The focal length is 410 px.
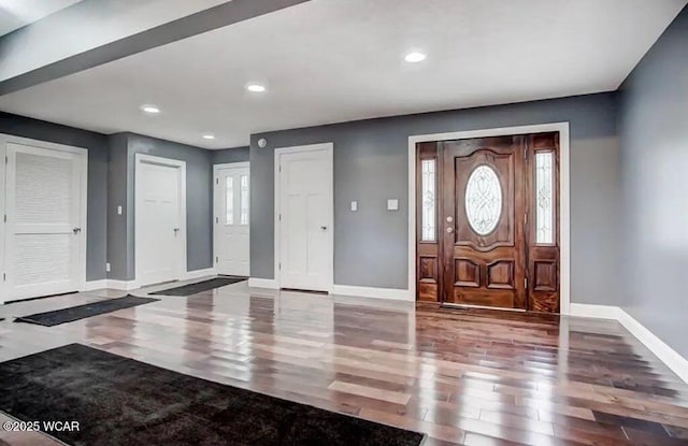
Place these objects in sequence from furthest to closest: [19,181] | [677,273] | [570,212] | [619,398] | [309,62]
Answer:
[19,181]
[570,212]
[309,62]
[677,273]
[619,398]

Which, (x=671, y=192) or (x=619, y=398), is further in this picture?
(x=671, y=192)

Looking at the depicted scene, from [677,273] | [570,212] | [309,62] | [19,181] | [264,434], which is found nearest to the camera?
[264,434]

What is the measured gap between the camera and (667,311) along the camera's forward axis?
117 inches

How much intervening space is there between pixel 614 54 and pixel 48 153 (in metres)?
6.74

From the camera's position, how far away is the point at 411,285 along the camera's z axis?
5215 mm

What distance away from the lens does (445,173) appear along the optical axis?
16.6 feet

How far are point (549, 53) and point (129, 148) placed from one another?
19.0 feet

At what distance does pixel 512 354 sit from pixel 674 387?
0.98m

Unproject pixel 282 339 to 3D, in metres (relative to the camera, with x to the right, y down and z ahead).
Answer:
(-0.54, 1.01, 3.54)

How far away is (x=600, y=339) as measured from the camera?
3.55 metres

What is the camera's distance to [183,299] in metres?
5.37

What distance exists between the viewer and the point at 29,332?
379 cm

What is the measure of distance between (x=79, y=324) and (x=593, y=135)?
18.8 feet

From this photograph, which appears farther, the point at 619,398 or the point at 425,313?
the point at 425,313

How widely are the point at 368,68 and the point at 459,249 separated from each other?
8.09 feet

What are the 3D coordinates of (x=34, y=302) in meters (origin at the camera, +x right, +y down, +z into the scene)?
(-4.00, 1.03, 5.26)

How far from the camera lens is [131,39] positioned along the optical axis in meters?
2.47

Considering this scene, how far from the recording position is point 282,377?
8.74 ft

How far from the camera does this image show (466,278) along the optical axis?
16.2ft

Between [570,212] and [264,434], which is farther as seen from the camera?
[570,212]

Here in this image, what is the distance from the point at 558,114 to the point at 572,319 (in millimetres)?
2239

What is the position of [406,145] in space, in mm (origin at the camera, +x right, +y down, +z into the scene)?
(816, -1004, 5277)
